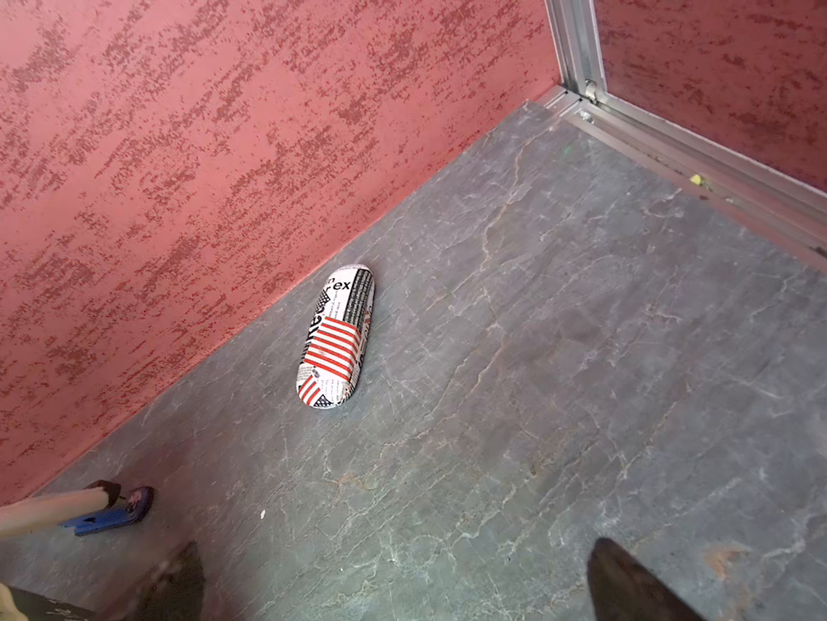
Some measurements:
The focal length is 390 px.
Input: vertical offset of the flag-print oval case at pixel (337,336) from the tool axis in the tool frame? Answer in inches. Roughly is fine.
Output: down 3
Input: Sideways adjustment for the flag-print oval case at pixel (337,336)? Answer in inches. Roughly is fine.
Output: left 2
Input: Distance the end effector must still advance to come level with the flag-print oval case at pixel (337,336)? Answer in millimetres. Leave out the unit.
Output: 296
